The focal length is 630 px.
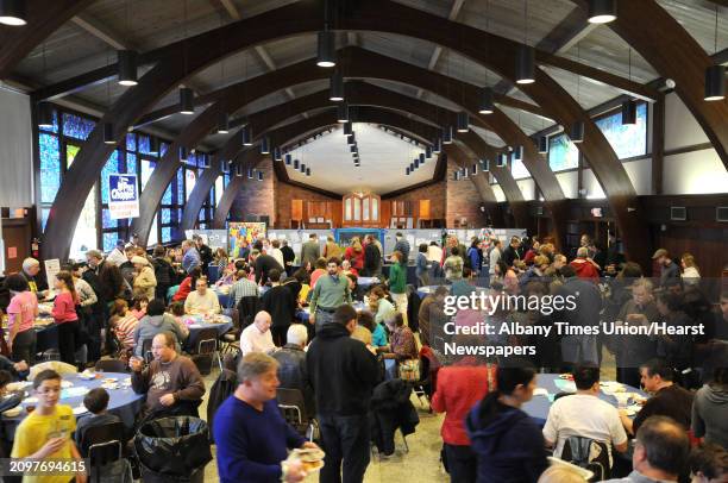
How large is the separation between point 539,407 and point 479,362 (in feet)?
3.26

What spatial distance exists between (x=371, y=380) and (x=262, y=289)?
6196mm

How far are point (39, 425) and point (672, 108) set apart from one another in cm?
1122

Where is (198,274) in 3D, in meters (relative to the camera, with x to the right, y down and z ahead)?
(-2.75, 0.54, 10.42)

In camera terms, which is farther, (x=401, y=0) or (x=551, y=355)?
(x=401, y=0)

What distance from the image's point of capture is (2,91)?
1078cm

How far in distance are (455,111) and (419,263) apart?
8.53m

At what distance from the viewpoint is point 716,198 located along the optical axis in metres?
9.77

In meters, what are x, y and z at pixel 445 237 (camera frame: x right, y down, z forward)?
(2.14, -0.11, 16.55)

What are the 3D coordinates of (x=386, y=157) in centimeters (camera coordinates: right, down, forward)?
(95, -363, 2723)

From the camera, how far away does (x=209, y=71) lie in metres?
14.5

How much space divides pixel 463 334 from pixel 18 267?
10094 mm

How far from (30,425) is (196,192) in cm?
1755

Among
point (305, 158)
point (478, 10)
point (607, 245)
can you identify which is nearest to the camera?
point (478, 10)

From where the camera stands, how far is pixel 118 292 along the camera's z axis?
872 cm

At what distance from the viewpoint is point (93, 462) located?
4113 mm

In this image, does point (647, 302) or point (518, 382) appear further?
point (647, 302)

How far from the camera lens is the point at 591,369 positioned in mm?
3662

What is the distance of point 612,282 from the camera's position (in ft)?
27.3

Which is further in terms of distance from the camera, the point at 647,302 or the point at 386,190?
the point at 386,190

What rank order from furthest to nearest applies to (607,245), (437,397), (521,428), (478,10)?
(607,245), (478,10), (437,397), (521,428)

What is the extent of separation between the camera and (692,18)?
336 inches

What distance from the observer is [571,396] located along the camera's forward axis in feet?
12.0
